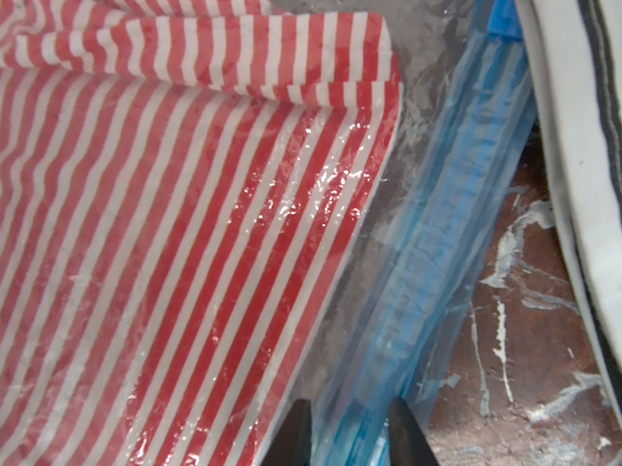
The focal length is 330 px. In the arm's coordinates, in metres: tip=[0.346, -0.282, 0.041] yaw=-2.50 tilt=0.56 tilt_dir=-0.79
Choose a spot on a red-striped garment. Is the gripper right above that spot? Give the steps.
Red-striped garment: at (135, 138)
Going straight down, the gripper lands at: (352, 387)
Gap right in the picture ≈ -0.071 m
Gap up in the picture ≈ 0.082 m
Picture right, in the arm's axes = (cos(yaw), sin(yaw)) = (cos(-2.50), sin(-2.50)) = (-0.801, -0.598)
Picture up, in the arm's axes = (-sin(yaw), cos(yaw)) = (0.598, -0.801)
Move = gap right * picture right + gap up * picture up = -0.071 * (-0.801, -0.598) + 0.082 * (0.598, -0.801) = (0.106, -0.023) m
Goal = tip + move = (0.346, -0.282) + (0.106, -0.023) = (0.452, -0.305) m
Length of the move = sqrt(0.106^2 + (-0.023)^2) = 0.108 m
Lined up (within 0.02 m)? 0.108 >= 0.02, so no
